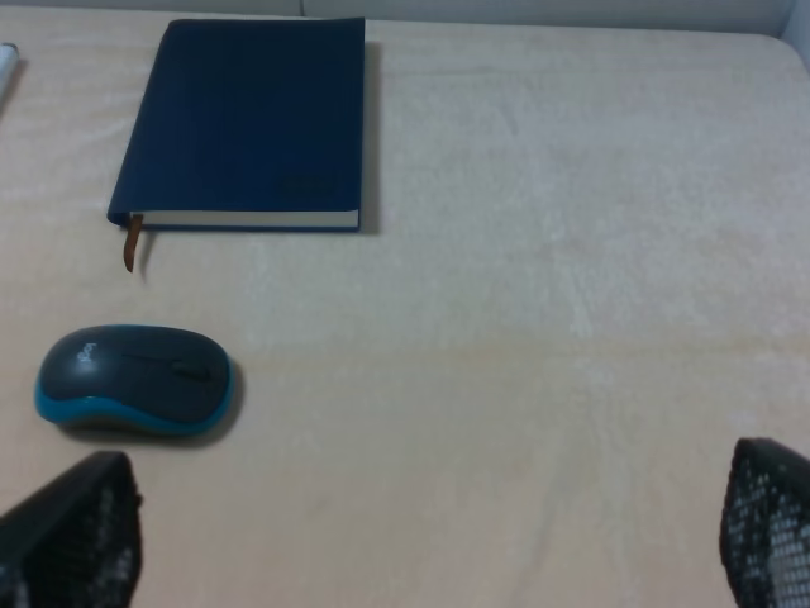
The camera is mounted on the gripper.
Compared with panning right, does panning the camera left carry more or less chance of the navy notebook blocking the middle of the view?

more

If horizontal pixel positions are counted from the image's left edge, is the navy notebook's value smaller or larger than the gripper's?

smaller

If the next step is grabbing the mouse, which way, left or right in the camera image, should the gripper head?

left

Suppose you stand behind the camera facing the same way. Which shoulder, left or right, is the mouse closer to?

left

